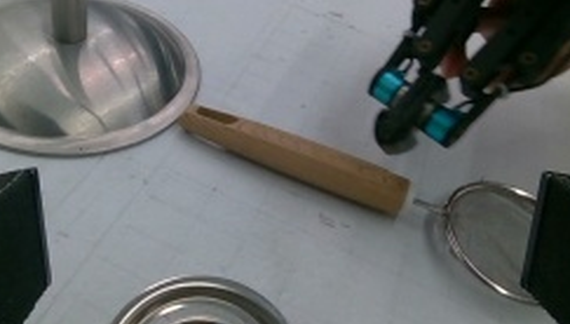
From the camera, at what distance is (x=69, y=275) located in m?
0.19

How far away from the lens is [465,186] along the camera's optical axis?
11.49 inches

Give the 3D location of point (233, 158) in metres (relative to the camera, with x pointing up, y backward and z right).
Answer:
(0.002, -0.263, -0.027)

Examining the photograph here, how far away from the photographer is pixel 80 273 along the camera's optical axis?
19.6cm

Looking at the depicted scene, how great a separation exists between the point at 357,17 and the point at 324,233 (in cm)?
21.5

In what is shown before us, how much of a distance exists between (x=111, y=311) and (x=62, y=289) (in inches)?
0.82

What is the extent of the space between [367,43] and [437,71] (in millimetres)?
137

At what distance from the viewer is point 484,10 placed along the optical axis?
9.58 inches

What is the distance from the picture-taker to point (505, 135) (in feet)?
1.12

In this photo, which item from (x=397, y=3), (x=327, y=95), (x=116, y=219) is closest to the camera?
(x=116, y=219)

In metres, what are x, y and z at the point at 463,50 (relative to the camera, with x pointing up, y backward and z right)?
(0.054, -0.255, 0.085)

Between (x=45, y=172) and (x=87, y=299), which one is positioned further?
(x=45, y=172)

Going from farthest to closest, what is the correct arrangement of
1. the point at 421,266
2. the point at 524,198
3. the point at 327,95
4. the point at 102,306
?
the point at 327,95
the point at 524,198
the point at 421,266
the point at 102,306

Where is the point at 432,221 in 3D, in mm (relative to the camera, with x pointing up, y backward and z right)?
(-31, -270, 75)

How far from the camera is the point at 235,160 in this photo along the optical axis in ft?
0.86

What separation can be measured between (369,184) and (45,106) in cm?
16.7

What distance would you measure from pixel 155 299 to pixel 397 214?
13.6 cm

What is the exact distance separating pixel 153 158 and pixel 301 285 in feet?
0.31

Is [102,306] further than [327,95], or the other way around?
[327,95]

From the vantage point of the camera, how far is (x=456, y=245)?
26.1cm

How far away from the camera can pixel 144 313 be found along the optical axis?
178 millimetres

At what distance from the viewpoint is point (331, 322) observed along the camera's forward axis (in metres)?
0.21

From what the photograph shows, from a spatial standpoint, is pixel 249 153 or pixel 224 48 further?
pixel 224 48
